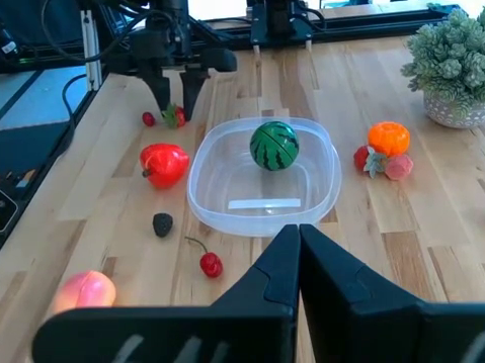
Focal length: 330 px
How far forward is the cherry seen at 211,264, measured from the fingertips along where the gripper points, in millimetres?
about 192 millimetres
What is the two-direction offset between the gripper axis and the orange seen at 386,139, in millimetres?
right: 136 millimetres; down: 40 millimetres
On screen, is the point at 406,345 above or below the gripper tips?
below
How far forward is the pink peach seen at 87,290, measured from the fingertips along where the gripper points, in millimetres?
about 153 millimetres
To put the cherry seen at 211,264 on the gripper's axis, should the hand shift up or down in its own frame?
down
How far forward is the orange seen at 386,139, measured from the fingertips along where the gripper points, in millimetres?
about 316 millimetres
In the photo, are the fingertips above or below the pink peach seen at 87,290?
above
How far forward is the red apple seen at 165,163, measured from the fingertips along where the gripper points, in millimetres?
about 303 millimetres
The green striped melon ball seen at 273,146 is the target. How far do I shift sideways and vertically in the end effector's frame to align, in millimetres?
left: 8 millimetres; down: 42 millimetres
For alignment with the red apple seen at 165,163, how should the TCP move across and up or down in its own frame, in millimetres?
left: 145 millimetres; down: 68 millimetres
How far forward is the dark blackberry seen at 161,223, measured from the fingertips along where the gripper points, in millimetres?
about 243 millimetres
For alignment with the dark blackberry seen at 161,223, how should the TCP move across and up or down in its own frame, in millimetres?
left: 138 millimetres; down: 123 millimetres
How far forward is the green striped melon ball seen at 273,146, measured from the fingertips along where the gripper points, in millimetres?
about 289 millimetres
